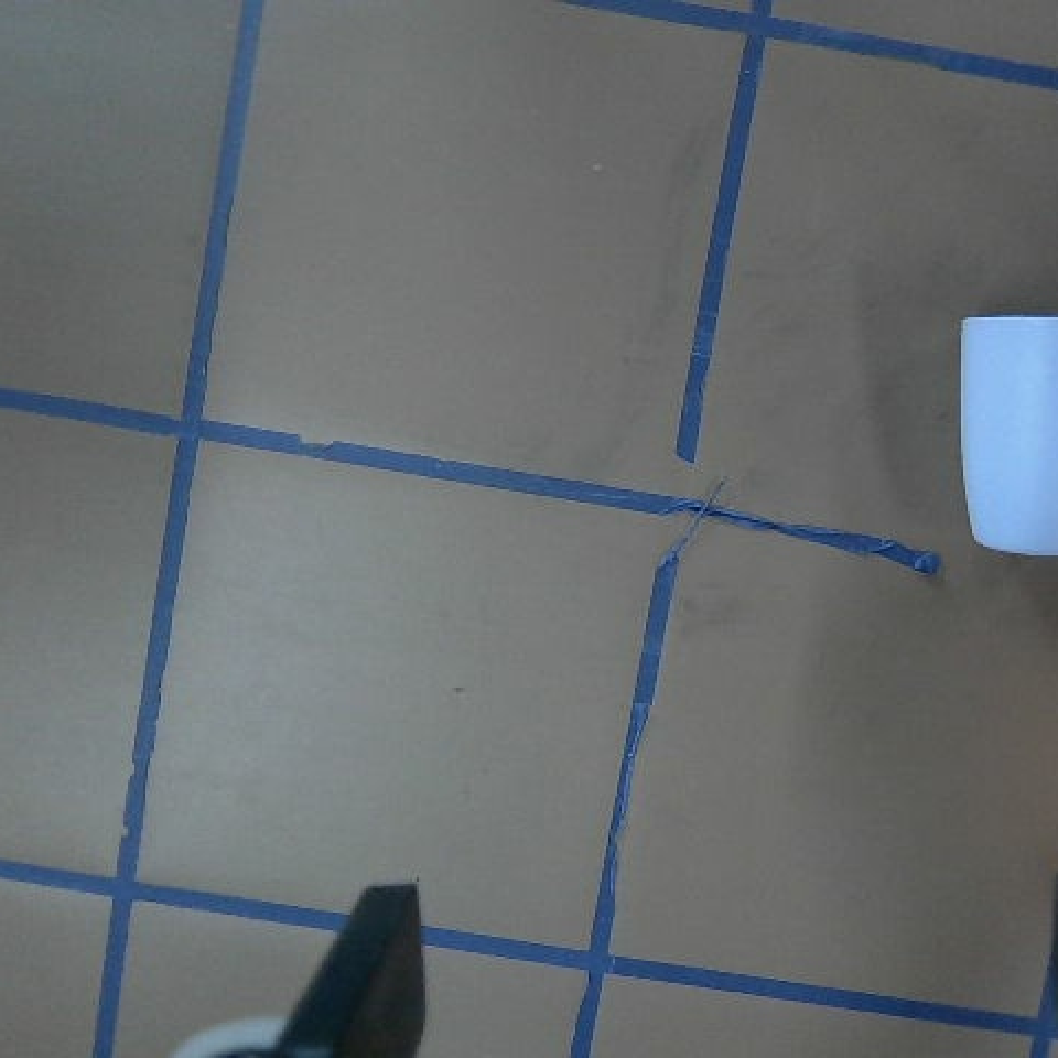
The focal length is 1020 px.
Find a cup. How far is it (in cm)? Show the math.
Position in the image: (1050, 380)
Endpoints: (1051, 318), (1051, 554)
Size in the image = 554 - 318 = 236 px
Real size ~ 10.5 cm
Depth = focal length * real size / size in the image = 1020 * 10.5 / 236 = 45.4 cm
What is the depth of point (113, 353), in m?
0.504
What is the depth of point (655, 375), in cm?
51.0
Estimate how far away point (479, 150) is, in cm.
50.1
